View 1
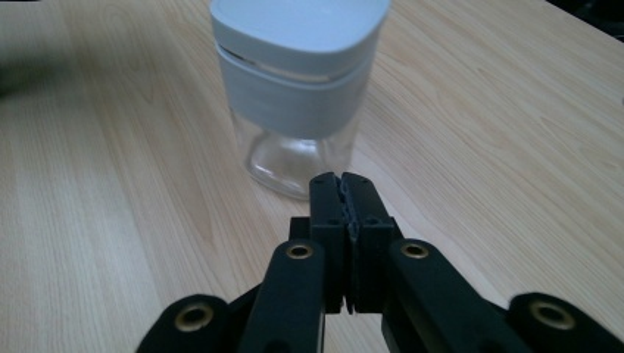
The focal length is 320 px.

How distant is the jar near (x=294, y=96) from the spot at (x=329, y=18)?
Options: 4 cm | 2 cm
4 cm
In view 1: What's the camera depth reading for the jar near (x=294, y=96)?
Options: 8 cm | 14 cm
14 cm
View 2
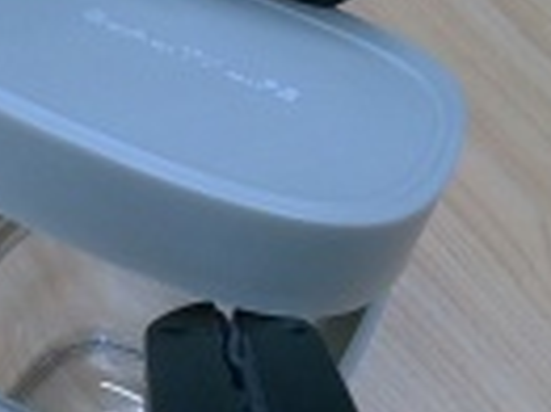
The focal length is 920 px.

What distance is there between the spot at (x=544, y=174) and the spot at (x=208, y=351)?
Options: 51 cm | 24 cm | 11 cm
24 cm
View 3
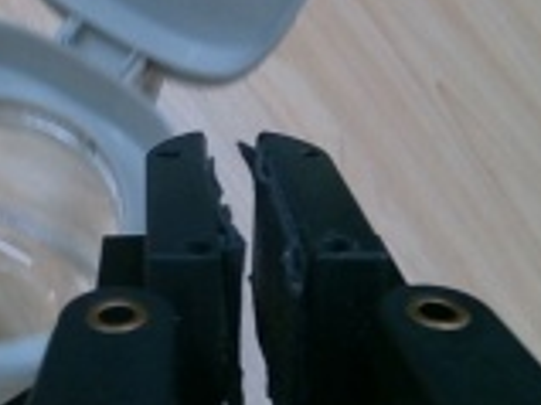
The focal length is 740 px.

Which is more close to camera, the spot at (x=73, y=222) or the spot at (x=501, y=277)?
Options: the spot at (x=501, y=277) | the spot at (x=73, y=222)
the spot at (x=73, y=222)
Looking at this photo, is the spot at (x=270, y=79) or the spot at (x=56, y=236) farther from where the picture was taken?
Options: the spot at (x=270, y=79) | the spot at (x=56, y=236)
the spot at (x=270, y=79)
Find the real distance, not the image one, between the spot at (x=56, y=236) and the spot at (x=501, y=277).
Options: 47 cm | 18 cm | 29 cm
18 cm
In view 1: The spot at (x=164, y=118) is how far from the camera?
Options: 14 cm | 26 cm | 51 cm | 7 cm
26 cm
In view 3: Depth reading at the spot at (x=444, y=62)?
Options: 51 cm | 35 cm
35 cm
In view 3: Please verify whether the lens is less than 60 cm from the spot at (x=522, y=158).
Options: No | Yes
Yes
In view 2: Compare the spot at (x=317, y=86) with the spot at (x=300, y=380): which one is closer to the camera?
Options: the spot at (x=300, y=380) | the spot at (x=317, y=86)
the spot at (x=300, y=380)
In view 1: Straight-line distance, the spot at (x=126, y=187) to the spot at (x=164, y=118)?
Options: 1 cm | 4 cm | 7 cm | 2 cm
7 cm
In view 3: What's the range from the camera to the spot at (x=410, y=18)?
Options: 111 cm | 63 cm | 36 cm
36 cm
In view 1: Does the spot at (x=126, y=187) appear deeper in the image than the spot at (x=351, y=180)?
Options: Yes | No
Yes
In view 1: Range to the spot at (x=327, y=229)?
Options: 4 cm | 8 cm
8 cm
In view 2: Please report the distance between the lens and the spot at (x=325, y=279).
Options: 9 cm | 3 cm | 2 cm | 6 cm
9 cm
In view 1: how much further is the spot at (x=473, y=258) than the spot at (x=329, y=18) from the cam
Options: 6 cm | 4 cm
6 cm
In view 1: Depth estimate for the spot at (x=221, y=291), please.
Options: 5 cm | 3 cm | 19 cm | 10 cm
19 cm
